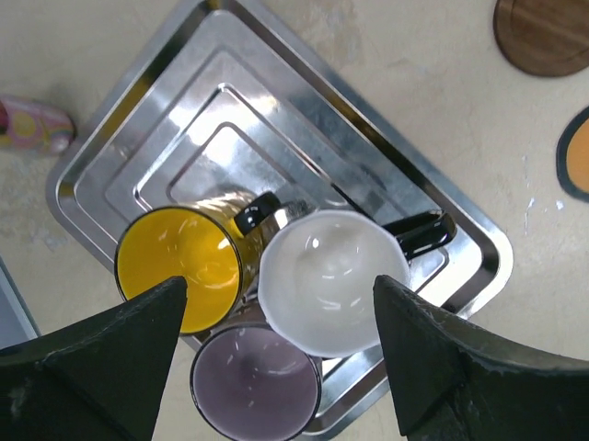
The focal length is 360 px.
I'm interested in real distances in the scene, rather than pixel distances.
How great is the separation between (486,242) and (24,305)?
17.07 inches

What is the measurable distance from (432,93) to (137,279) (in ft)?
0.872

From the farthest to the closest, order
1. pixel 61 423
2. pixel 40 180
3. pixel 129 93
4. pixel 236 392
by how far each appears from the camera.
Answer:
pixel 40 180
pixel 129 93
pixel 236 392
pixel 61 423

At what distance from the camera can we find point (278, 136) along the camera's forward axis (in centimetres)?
30.2

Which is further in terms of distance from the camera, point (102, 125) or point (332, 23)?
point (102, 125)

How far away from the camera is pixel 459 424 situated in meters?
0.072

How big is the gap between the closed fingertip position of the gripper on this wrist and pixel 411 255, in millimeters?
92

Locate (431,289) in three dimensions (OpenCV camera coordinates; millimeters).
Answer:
(113, 57, 305)

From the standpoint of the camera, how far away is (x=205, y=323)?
24.0 cm

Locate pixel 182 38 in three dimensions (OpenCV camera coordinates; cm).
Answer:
(-9.7, -15.5, 29.7)

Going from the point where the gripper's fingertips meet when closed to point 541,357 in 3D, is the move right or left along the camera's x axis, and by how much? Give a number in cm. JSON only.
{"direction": "right", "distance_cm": 5.4}

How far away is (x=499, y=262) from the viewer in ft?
0.943

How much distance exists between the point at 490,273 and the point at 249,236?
198mm

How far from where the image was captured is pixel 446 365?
7.8cm

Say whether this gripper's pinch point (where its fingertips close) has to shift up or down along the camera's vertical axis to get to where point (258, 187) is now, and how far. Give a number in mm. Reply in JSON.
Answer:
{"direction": "up", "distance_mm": 56}

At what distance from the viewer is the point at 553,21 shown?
0.265 meters

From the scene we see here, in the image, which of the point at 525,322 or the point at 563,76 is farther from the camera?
the point at 525,322

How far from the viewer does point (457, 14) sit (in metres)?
0.276

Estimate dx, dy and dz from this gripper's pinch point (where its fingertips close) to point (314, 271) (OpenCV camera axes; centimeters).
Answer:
(2.0, 1.4, 14.4)

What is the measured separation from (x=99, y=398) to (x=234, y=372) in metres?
0.195

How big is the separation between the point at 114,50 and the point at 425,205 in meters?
0.298

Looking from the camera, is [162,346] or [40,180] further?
[40,180]

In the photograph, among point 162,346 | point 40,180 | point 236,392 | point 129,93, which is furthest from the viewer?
point 40,180

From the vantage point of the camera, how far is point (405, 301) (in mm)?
111

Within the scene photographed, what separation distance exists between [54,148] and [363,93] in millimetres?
266

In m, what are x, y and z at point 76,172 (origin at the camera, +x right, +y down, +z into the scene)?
(-0.201, -0.046, 0.321)

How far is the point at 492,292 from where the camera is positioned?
0.290 metres
